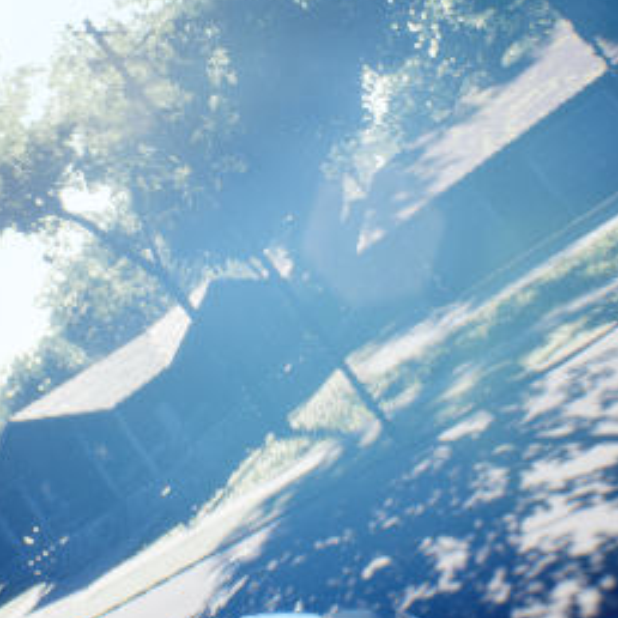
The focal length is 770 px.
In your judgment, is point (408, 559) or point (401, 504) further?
point (401, 504)

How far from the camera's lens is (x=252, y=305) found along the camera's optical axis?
42.9 metres

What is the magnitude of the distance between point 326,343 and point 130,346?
2516 cm

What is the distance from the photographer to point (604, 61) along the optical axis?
25.1 m

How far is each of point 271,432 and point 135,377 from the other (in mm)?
8503

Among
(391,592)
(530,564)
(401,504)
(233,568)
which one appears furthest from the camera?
(233,568)

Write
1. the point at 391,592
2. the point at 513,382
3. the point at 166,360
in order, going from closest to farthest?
the point at 391,592, the point at 513,382, the point at 166,360

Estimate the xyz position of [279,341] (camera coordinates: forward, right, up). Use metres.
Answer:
(43.00, -1.82, -1.40)

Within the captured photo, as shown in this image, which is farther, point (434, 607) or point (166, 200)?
point (166, 200)

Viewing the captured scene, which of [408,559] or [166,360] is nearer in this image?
[408,559]

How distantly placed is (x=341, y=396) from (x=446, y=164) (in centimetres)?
932

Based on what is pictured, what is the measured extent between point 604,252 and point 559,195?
7554mm

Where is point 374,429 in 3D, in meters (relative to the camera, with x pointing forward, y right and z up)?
(19.96, 1.48, -2.71)

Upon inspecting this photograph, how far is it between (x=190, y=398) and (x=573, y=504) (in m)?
27.9

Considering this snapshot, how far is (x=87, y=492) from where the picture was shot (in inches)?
1638

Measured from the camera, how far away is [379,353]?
30.5 metres

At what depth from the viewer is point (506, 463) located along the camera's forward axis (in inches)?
507

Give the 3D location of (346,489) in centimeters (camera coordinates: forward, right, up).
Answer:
(1758, 67, -361)

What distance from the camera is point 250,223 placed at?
53017 millimetres

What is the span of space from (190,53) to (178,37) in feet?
6.55

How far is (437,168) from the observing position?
29.2 metres

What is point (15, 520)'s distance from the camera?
147 feet

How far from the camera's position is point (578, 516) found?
1004cm
